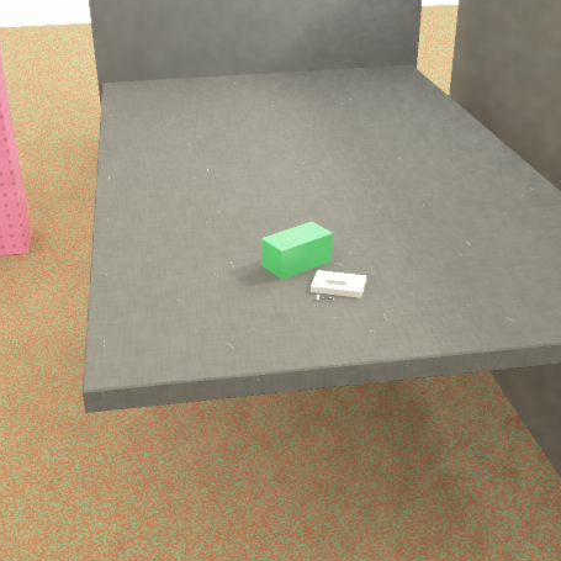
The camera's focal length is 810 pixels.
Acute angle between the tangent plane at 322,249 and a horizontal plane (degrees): 90°
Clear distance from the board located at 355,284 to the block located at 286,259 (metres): 0.020 meters
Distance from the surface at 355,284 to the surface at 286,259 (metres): 0.093 meters
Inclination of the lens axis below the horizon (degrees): 30°
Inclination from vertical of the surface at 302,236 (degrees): 89°
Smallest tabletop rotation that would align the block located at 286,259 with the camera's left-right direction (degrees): 37°
